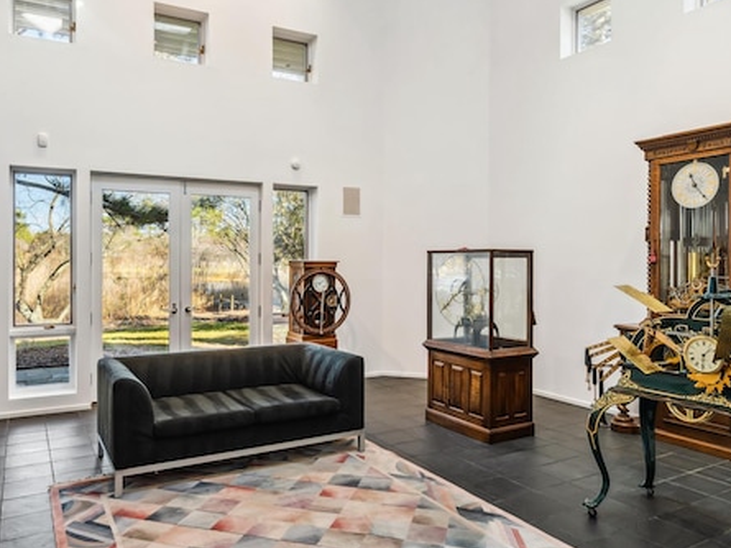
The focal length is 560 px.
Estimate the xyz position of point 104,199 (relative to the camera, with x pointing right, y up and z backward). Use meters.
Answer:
(-2.73, 0.78, -5.67)

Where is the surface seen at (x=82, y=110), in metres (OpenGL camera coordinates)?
(-2.82, 1.63, -5.38)

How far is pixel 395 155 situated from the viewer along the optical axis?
7249mm

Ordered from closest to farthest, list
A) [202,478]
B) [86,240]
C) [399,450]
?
[202,478] < [399,450] < [86,240]

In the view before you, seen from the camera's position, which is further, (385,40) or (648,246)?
(385,40)

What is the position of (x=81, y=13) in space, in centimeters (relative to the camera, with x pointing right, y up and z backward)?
(-283, 259, -535)

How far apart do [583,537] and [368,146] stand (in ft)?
17.0

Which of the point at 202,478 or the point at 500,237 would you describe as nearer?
the point at 202,478

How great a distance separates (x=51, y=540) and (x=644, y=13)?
644 centimetres

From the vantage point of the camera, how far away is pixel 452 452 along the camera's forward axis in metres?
4.46

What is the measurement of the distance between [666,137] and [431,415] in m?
3.14

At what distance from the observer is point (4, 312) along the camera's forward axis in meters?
5.14

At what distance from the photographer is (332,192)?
6.88m

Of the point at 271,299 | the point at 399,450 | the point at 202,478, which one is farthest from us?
the point at 271,299

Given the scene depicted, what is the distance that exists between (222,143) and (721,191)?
4727mm

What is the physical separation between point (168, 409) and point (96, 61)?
372 centimetres

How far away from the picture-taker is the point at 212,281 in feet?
20.6

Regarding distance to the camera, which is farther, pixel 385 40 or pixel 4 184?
pixel 385 40

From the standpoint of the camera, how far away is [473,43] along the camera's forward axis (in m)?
7.29

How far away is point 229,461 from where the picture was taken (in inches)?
161

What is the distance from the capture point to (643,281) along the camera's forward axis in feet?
18.1

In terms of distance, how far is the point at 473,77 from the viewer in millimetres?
7291

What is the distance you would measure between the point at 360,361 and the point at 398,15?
4959mm
